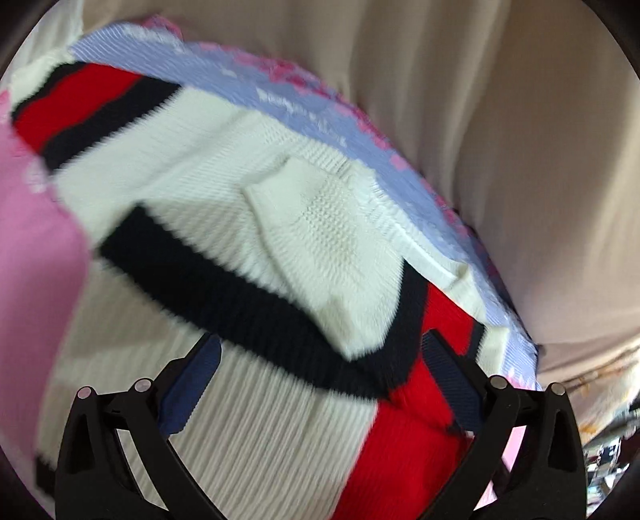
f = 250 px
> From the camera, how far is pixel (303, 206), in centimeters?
Around 20.4 cm.
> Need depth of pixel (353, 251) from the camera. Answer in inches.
Around 8.5 in.
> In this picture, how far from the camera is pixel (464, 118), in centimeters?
Around 24.4 cm.
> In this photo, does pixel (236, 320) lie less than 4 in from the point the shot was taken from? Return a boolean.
False
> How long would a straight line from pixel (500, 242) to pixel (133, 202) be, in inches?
Around 18.6 in.
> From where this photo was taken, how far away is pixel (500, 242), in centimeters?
Around 32.7 cm.
